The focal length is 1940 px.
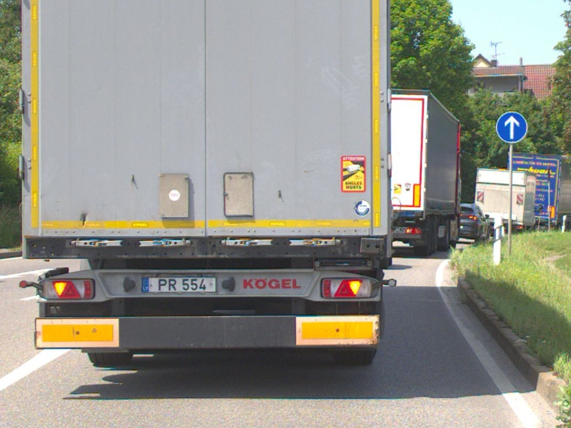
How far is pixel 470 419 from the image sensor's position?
1252cm

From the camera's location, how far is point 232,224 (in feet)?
43.2

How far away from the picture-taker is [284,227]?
43.3ft

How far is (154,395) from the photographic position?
45.7 feet

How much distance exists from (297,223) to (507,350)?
506 centimetres

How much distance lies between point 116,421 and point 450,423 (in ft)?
7.05

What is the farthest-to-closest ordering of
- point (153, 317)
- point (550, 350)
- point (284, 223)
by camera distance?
point (550, 350)
point (153, 317)
point (284, 223)

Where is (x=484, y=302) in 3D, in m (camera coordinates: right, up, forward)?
(2.57, -1.14, 24.97)

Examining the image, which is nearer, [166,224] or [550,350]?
[166,224]

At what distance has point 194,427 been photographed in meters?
12.2

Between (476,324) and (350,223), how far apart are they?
7.99 metres

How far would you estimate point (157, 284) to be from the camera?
44.3ft

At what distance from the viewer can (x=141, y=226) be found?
1325 centimetres

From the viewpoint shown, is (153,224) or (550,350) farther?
(550,350)

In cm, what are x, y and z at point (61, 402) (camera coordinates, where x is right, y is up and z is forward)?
(-156, -130, 1356)

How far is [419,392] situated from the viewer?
14.0 meters

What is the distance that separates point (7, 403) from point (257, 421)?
1872 millimetres

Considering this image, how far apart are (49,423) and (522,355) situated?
5635mm

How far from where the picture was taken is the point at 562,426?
478 inches

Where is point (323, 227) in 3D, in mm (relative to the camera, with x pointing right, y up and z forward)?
(261, -93, 13212)

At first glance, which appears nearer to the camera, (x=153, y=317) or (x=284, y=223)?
(x=284, y=223)

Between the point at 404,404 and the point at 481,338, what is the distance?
5.89 meters

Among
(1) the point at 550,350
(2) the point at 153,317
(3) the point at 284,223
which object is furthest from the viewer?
(1) the point at 550,350
